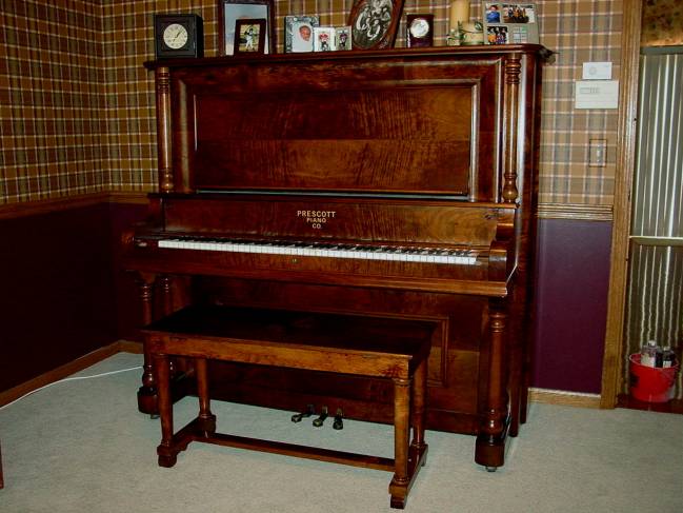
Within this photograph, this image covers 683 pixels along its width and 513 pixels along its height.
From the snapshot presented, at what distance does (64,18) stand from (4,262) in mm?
1282

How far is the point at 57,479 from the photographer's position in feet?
8.61

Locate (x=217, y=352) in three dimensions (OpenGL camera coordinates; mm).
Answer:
(-438, -338, -2510)

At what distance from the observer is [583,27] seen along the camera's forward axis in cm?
305

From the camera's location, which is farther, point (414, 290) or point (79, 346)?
point (79, 346)

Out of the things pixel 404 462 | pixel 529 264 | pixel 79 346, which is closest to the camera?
pixel 404 462

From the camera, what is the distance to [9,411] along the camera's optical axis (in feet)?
10.7

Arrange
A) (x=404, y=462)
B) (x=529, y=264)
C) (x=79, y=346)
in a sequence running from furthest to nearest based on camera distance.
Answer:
(x=79, y=346) → (x=529, y=264) → (x=404, y=462)

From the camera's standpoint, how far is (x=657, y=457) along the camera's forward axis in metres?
2.80

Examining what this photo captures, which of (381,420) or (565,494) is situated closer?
(565,494)

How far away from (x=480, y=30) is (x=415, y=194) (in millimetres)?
698

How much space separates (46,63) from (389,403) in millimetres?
2338

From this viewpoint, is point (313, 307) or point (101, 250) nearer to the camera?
point (313, 307)

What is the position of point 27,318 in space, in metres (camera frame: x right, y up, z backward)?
(-1.53, -0.30, -3.46)

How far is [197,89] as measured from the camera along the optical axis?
123 inches

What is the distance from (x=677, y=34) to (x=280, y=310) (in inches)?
109

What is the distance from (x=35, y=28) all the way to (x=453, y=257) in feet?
7.74

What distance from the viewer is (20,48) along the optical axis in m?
3.35

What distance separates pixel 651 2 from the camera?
3983mm

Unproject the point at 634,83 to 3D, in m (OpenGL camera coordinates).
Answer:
(1.25, 0.74, -3.04)

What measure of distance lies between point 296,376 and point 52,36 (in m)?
2.08

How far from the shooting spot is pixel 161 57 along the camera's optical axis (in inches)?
126

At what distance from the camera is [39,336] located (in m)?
3.54
